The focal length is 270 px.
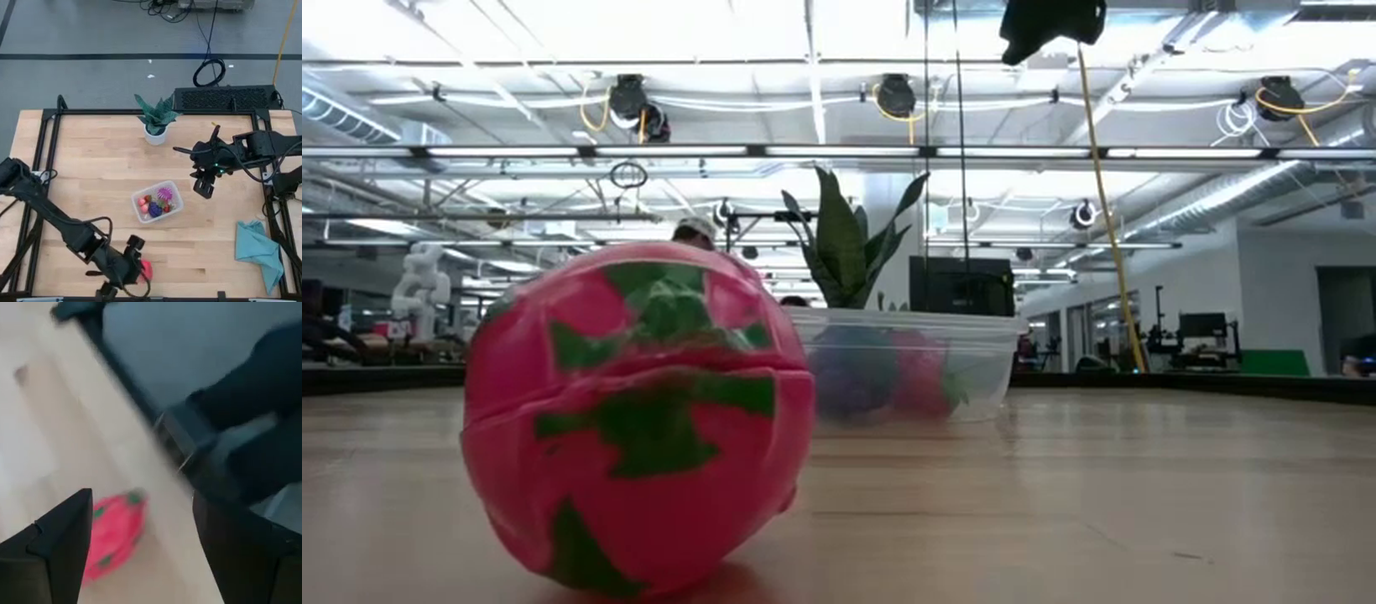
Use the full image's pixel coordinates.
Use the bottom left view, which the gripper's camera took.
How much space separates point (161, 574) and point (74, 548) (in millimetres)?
163

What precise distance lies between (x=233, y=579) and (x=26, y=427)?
243 millimetres

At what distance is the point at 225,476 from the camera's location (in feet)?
0.727

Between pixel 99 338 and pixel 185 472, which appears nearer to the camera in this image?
pixel 185 472

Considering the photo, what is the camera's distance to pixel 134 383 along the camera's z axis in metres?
0.297

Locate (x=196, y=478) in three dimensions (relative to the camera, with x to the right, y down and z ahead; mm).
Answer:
(37, 21, 233)

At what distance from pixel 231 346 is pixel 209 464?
3.601ft

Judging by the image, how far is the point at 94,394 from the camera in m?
0.284

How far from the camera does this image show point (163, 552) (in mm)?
228

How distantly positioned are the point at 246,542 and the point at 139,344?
3.740 feet

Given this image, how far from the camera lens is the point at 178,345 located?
1.140m

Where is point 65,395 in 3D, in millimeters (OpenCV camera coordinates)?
(-91, -61, 281)

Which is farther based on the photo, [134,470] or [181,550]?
[134,470]

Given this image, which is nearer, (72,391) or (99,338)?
(72,391)

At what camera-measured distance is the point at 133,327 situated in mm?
1149

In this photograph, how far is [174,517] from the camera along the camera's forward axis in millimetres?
241

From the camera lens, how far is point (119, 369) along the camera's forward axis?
301 mm
